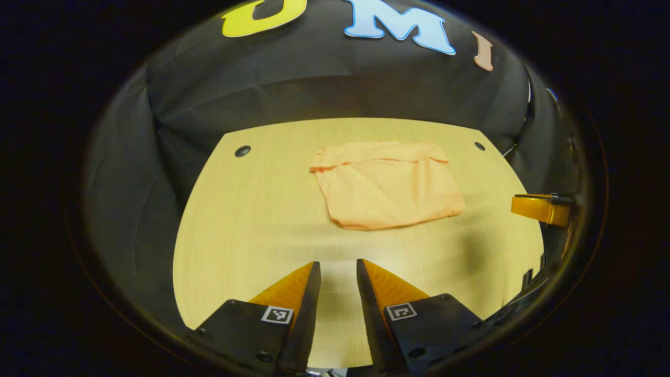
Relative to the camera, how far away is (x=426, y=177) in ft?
1.193

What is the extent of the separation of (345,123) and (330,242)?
459 millimetres

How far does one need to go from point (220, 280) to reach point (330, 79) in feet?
2.231

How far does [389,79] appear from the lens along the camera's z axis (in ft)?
1.430

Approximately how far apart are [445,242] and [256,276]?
35.2cm

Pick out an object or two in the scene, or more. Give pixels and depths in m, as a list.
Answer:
- folded shirt (387,186): 0.348 m
- counter (246,219): 0.310 m

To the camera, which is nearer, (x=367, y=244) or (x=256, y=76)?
(x=367, y=244)

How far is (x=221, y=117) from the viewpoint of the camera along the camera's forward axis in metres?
0.482

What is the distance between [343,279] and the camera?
22.9 centimetres

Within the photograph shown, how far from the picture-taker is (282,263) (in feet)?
0.815

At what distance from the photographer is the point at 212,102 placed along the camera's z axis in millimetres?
421

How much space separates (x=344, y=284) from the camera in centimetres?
22.5

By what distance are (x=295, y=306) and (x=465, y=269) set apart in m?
0.326

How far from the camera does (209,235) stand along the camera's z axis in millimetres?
283

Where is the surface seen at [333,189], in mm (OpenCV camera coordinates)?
(-3, -6, 352)

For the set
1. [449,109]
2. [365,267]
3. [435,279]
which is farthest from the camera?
[449,109]

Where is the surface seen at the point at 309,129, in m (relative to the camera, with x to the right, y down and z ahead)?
(-0.084, -0.239, 0.522)

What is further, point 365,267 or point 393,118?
point 393,118
